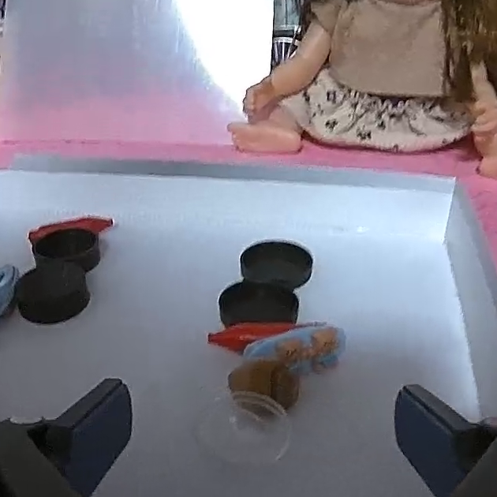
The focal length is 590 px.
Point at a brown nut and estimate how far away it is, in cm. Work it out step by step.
Pixel: (268, 379)
Opposite edges: (235, 369), (299, 391)
Size in the image = sqrt((299 - 235)^2 + (391 - 369)^2) = 68 px
Physical size: about 2.3 cm
Depth = focal length * physical size / size in the image = 590 * 2.3 / 68 = 20.0 cm
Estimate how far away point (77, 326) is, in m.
0.239
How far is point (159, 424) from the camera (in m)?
0.196
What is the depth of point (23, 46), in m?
0.428
